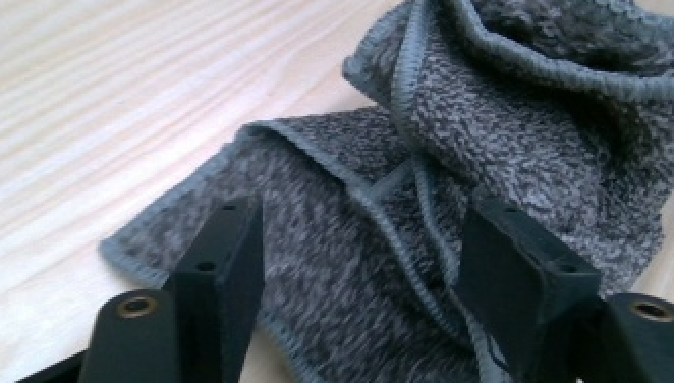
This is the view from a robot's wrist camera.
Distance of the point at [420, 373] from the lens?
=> 104 millimetres
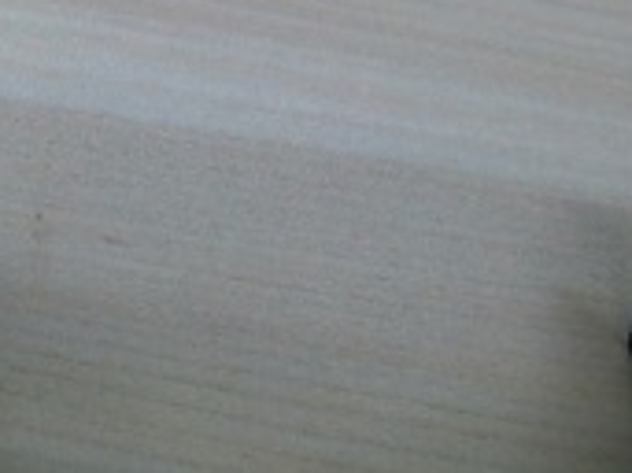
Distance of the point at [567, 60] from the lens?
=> 123 millimetres
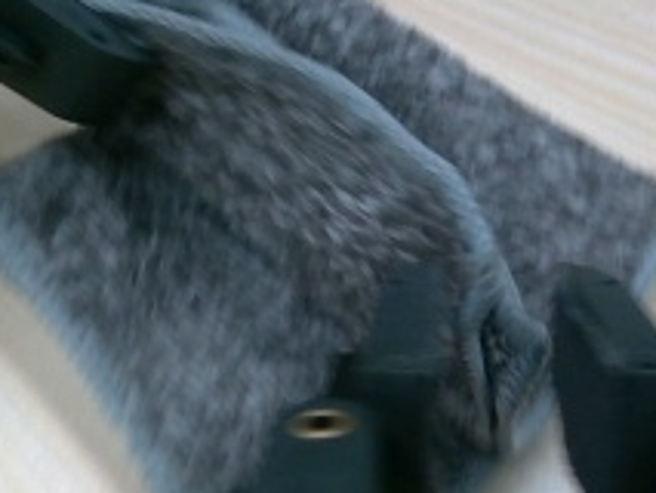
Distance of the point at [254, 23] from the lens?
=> 181 millimetres
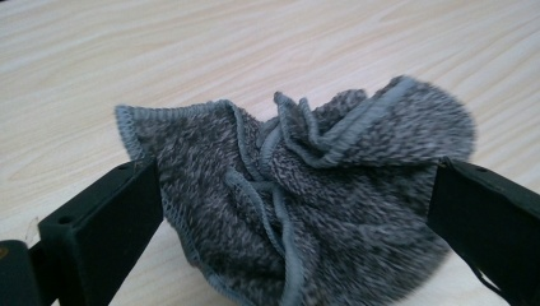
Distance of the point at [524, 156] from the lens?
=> 165 millimetres
